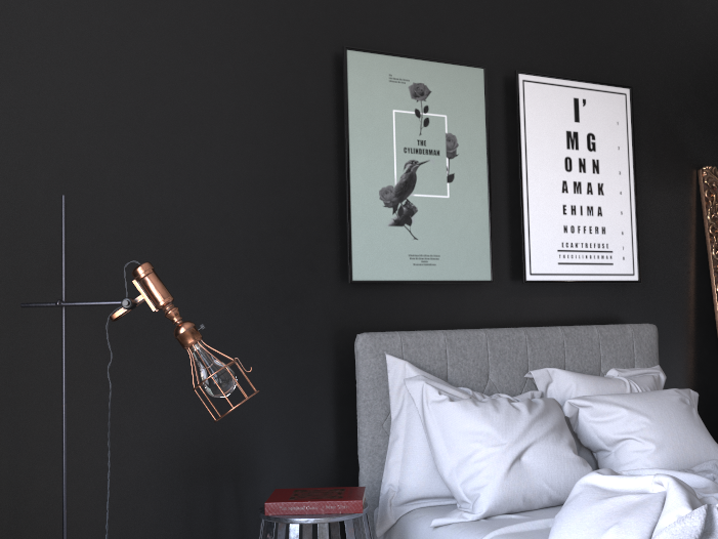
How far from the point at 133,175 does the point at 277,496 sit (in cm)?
140

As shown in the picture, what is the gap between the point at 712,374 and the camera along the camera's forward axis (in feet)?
16.8

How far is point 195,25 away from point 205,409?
63.4 inches

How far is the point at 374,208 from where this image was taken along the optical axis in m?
4.14

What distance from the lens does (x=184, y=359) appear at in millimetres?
3740

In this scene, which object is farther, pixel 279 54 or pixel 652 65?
pixel 652 65

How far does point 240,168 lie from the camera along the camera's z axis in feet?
12.8

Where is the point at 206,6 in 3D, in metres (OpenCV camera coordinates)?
(-0.65, -1.12, 3.88)

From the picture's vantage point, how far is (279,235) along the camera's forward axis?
3966mm

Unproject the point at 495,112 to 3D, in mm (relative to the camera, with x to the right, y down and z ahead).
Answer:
(686, -792, 4549)

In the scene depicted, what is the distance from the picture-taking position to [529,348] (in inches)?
171

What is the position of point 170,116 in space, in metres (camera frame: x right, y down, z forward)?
(-0.78, -0.63, 3.78)

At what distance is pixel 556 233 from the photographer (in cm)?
461

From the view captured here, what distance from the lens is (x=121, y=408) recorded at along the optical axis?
11.9 feet

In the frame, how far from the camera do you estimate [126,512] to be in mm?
3595

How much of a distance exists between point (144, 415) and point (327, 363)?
2.70 ft

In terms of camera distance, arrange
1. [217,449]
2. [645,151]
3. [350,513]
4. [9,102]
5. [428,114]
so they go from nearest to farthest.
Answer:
[350,513]
[9,102]
[217,449]
[428,114]
[645,151]

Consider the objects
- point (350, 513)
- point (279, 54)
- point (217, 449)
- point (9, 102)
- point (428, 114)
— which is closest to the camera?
point (350, 513)

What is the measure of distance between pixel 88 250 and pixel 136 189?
315mm

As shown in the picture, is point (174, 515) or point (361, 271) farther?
point (361, 271)

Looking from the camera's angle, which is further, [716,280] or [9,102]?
[716,280]

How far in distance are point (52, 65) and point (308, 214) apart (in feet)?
3.96

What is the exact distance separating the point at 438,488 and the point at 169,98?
6.41ft
